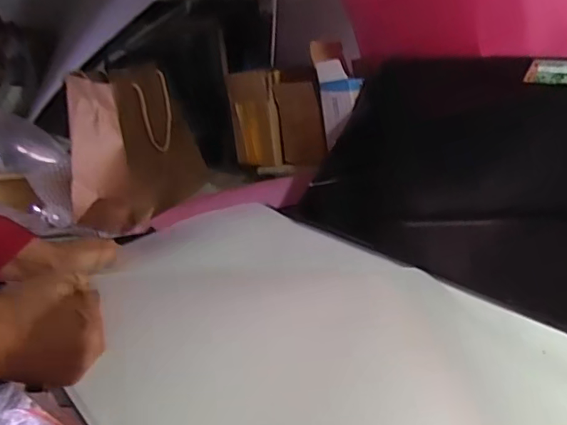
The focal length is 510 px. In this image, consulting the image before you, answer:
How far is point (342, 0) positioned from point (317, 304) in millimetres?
705

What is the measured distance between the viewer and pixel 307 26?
3.522 feet

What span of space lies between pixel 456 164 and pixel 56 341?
90.9cm

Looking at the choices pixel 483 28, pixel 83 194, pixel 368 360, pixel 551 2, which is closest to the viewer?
pixel 368 360

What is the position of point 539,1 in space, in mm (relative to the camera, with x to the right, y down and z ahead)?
(351, -289, 679)

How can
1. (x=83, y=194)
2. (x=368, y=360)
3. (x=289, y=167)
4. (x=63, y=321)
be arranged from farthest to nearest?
(x=289, y=167)
(x=83, y=194)
(x=368, y=360)
(x=63, y=321)

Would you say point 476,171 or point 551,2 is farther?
point 476,171

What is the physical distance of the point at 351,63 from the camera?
104.3 cm

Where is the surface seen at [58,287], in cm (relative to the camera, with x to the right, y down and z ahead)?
(-17.2, 5.7, 39.6)

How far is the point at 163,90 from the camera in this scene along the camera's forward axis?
951mm

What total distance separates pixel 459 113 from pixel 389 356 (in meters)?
0.70

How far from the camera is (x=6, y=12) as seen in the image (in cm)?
193.5

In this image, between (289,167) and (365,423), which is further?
(289,167)

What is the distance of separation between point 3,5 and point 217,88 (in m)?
1.32

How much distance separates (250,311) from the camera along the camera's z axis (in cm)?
47.8

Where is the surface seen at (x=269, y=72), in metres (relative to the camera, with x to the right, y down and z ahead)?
(-0.027, -0.271, 0.980)

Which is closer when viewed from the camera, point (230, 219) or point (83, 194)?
point (230, 219)

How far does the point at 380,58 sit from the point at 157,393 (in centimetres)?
84.0

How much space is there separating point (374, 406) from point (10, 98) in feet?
4.04

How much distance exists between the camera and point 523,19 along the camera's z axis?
693 mm

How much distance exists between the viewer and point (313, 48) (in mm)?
919

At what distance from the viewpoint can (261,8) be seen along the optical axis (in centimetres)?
112.0

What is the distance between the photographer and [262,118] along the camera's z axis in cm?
102.4
